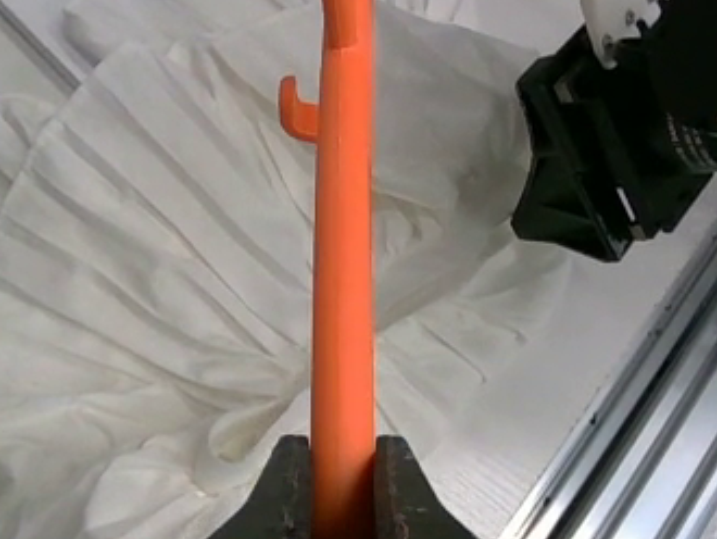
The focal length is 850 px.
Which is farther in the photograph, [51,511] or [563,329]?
[563,329]

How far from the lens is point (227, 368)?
1.453ft

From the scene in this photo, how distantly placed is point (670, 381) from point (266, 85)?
0.30m

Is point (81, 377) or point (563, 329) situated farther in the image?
point (563, 329)

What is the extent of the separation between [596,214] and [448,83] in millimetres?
149

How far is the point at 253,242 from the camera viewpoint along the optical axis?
456 millimetres

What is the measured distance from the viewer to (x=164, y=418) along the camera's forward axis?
0.43 meters

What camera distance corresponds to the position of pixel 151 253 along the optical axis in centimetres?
44.7

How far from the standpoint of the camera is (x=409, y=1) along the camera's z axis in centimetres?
60.3

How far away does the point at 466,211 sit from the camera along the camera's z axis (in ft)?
1.67

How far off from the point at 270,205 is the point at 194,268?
5.4 cm

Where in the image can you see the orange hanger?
[346, 261]

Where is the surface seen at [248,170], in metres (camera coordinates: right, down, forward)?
(-0.059, -0.052, 0.464)

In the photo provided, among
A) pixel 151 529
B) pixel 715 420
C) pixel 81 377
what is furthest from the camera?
pixel 715 420

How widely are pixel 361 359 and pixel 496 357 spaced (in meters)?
0.36

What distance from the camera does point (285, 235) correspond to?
0.46 metres

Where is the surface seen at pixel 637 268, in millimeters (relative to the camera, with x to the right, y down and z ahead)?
(179, 0, 547)

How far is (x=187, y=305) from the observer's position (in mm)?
444
